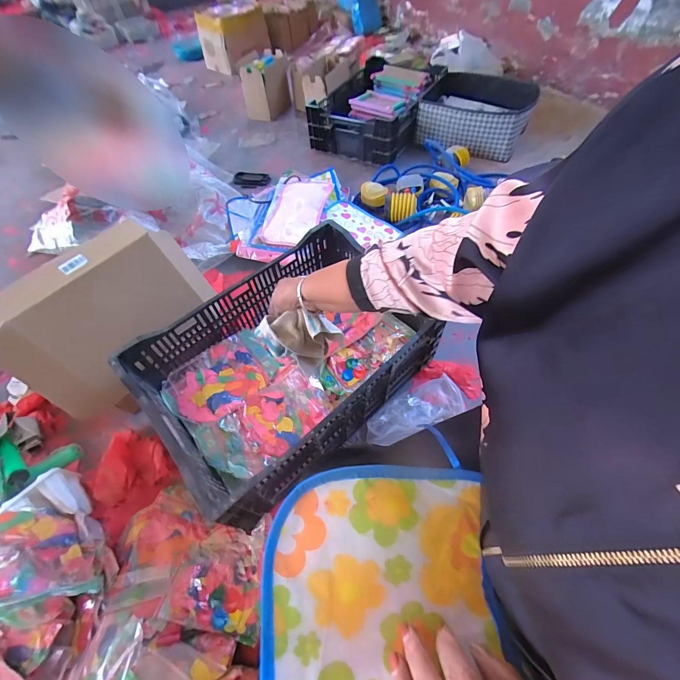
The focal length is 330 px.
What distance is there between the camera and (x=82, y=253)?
716 millimetres

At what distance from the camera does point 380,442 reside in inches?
29.25

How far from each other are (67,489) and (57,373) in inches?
9.68

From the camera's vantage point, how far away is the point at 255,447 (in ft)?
2.251

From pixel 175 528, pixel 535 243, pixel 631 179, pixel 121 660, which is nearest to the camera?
pixel 631 179

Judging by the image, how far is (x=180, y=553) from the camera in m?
0.639

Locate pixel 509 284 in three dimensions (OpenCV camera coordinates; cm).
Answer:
(11.3, -3.7, 21.6)

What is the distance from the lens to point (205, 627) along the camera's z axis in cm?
54.9

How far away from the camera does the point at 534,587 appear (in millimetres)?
174

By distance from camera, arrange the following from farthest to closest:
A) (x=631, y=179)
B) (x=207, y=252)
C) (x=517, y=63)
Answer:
(x=517, y=63) → (x=207, y=252) → (x=631, y=179)

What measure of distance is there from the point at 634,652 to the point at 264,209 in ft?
4.122

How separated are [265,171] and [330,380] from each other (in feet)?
3.845

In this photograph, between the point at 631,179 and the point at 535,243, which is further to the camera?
the point at 535,243

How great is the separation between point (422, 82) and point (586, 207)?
1789 millimetres

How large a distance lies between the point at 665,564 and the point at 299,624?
0.241 meters

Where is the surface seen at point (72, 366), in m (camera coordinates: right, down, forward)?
(-0.597, 0.060, 0.729)

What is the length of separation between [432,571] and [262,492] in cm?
35.4

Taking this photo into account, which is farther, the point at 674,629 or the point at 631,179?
the point at 631,179

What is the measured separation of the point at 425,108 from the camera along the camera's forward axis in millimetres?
1351

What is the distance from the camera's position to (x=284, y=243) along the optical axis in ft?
3.506

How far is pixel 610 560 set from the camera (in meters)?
0.150

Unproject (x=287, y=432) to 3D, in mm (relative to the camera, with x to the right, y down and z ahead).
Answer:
(-112, 199, 698)

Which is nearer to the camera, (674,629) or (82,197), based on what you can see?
(674,629)
